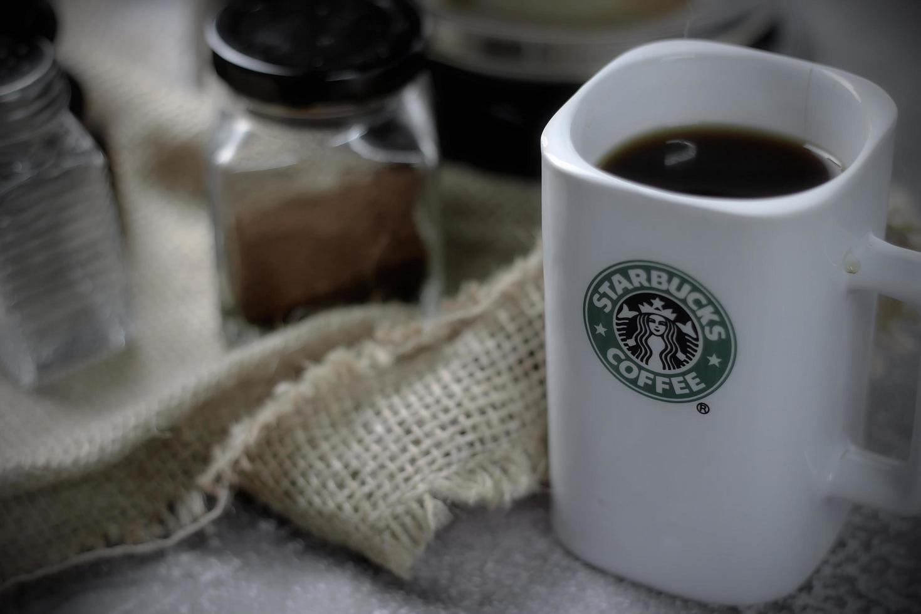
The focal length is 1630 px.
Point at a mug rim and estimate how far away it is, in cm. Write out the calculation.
Position in the image: (754, 207)
Endpoints: (544, 130), (894, 124)
Size in pixels = √((894 − 544)² + (130 − 124)²) = 350 px
True size ≈ 8.5 cm
Depth = focal length × true size ÷ size in pixels = 1630 × 8.5 ÷ 350 = 39.6 cm
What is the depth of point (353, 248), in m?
0.537
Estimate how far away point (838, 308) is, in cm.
39.7
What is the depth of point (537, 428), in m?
0.486
